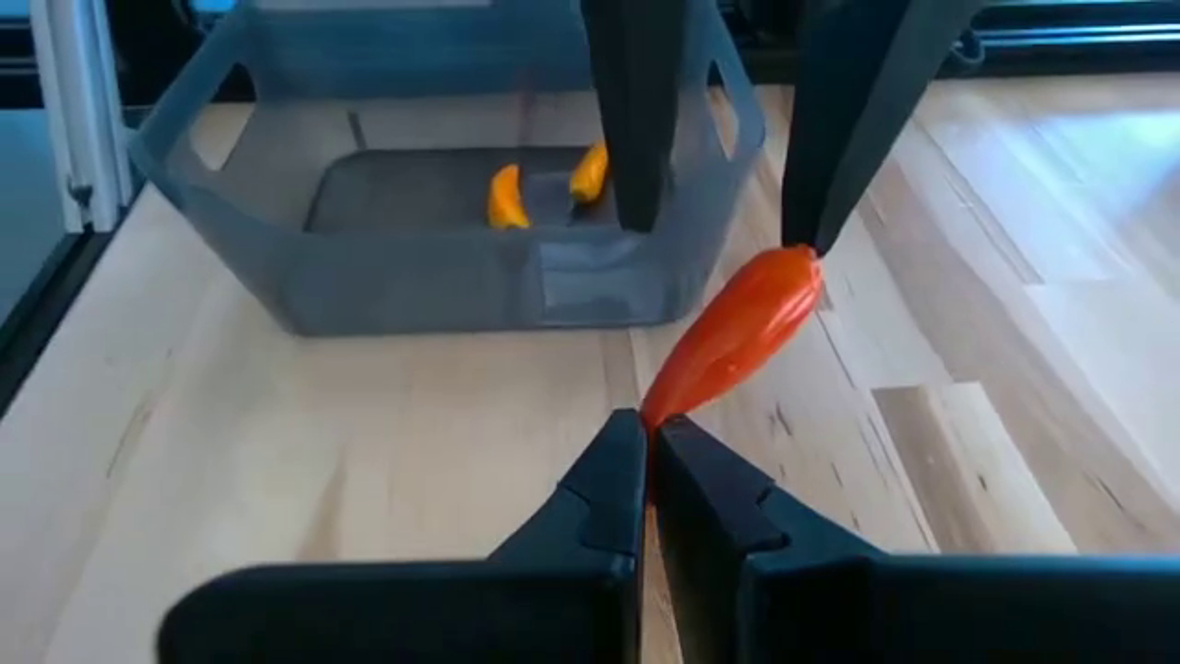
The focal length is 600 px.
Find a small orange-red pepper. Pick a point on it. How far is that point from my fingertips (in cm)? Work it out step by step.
Where the fingertips would meet: at (660, 435), depth ≈ 10.9 cm
Small orange-red pepper: at (738, 336), depth ≈ 10.5 cm
Ahead = object depth - fingertip depth = 10.5 - 10.9 = -0.4 cm
Right of the fingertips ≈ 1.3 cm
Down from the fingertips ≈ -1.8 cm
Straight-line distance = sqrt(ahead^2 + right^2 + down^2) = sqrt((-0.4)^2 + 1.3^2 + (-1.8)^2) = 2.3 cm
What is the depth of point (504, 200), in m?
0.26
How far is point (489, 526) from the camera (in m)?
0.19
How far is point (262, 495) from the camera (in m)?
0.19
